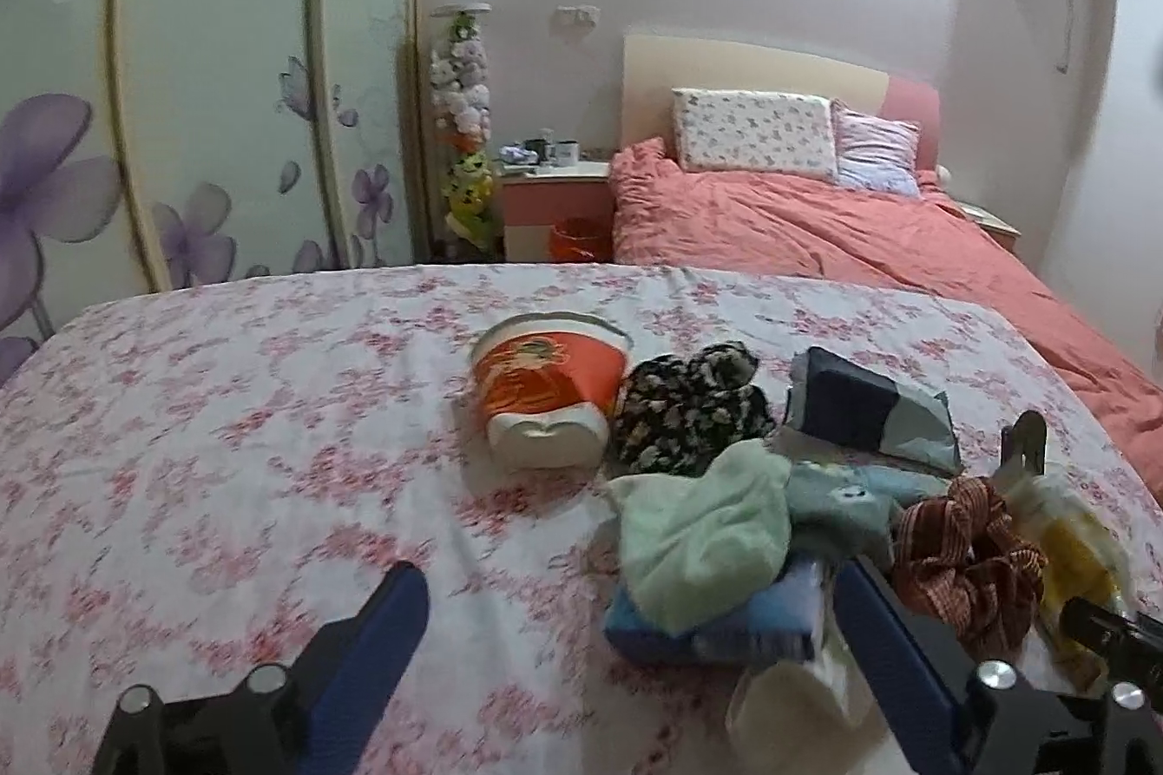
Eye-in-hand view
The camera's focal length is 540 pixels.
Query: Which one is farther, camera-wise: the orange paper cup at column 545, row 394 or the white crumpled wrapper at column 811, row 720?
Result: the orange paper cup
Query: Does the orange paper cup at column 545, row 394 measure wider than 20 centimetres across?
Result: no
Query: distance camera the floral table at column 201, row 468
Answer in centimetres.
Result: 23.9 centimetres
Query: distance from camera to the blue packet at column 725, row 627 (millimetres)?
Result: 157 millimetres
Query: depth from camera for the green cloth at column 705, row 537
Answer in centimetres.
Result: 15.7 centimetres
